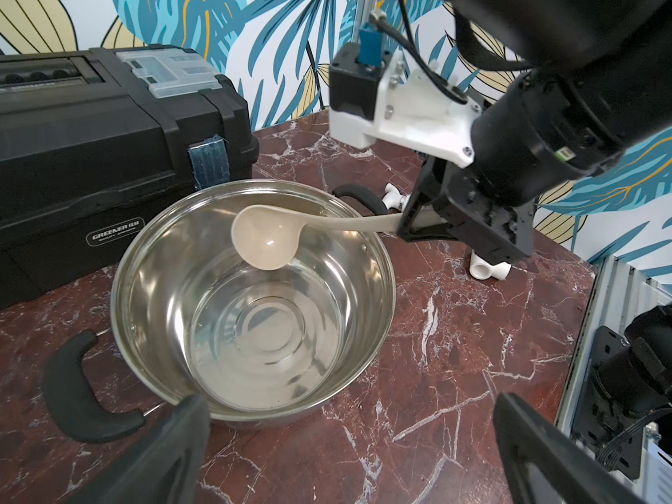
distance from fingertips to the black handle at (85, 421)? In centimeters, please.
The gap is 19.6 cm.
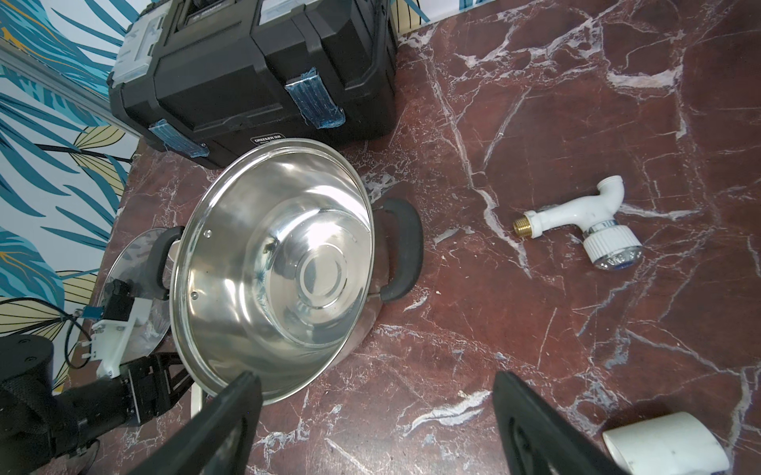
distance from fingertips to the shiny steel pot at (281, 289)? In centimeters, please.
The gap is 33.7 cm.
